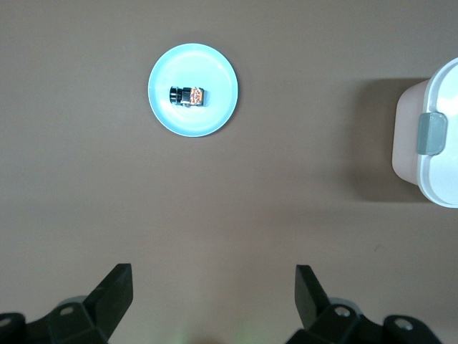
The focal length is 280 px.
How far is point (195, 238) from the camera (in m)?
0.634
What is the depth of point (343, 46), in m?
0.557
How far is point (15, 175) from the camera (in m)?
0.630
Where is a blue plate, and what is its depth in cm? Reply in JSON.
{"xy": [191, 64], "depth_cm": 56.9}
